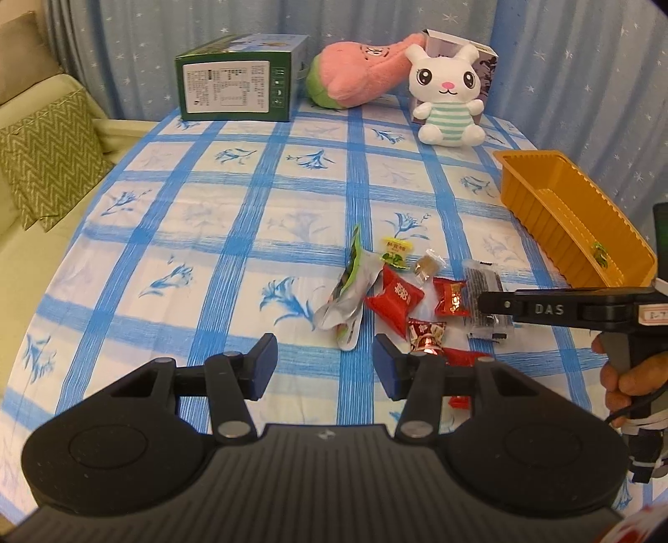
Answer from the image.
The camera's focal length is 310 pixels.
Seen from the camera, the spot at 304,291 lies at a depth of 27.9 cm.
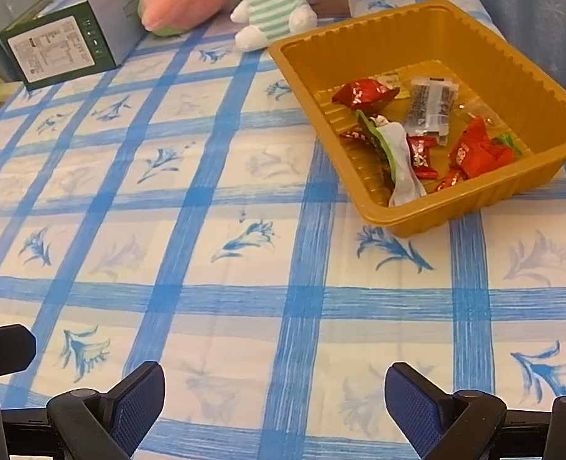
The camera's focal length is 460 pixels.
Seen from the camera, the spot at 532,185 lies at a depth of 34.2 cm.
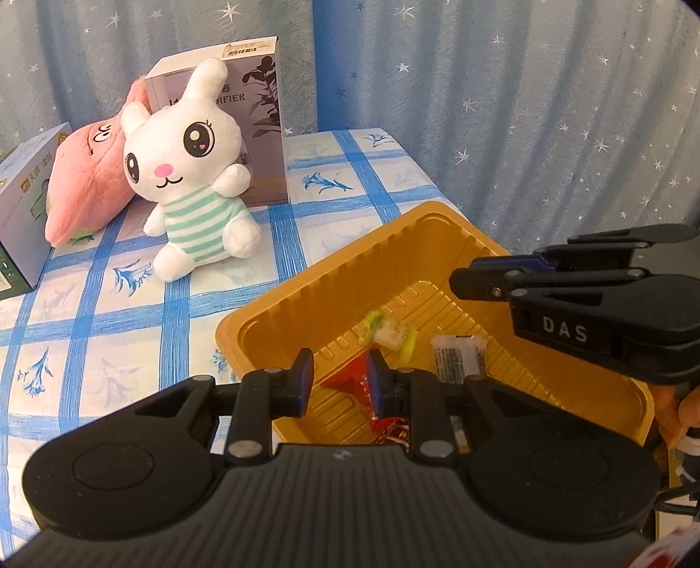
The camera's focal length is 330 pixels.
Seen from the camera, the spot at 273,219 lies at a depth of 36.1 cm.
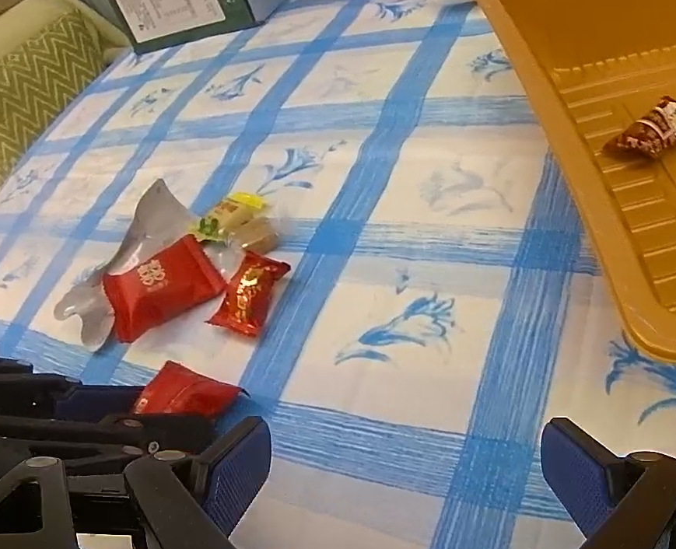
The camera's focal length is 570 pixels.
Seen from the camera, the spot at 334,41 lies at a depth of 48.7 cm.
